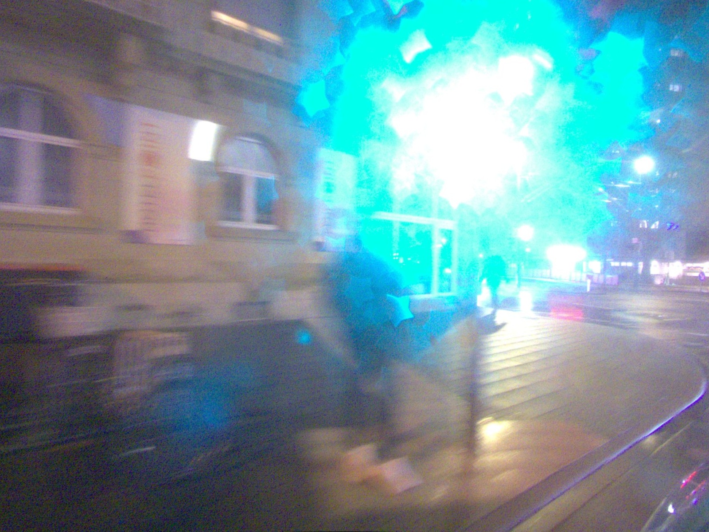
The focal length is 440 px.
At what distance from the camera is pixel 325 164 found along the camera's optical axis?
9.72m

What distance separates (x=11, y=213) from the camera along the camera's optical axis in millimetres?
6092

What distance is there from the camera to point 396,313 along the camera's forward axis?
1088 centimetres

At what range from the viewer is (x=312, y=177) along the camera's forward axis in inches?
375

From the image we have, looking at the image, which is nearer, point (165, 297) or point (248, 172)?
point (165, 297)

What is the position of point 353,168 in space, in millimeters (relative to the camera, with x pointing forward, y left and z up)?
(10284, 18, 2201)

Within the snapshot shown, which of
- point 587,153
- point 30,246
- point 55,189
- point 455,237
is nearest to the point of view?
point 30,246

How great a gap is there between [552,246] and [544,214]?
5101 millimetres

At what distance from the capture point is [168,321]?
762cm

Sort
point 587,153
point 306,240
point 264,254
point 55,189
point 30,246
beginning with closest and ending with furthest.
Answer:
1. point 30,246
2. point 55,189
3. point 264,254
4. point 306,240
5. point 587,153

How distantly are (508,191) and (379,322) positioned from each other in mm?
73823

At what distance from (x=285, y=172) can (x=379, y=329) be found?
3656mm

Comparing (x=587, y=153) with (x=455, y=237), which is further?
(x=587, y=153)

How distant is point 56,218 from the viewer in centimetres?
642

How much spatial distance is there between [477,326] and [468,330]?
602mm

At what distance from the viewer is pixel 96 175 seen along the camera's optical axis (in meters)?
6.81

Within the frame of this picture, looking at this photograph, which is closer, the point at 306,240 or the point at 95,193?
the point at 95,193

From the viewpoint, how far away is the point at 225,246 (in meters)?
8.26

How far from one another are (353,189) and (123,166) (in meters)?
4.94

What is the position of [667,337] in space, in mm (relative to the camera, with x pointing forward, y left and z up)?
(9665, -6732, -1483)

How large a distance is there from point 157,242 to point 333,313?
4.08m

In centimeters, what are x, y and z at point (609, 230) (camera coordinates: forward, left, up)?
(6825, -3893, 519)

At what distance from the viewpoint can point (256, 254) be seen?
28.5ft
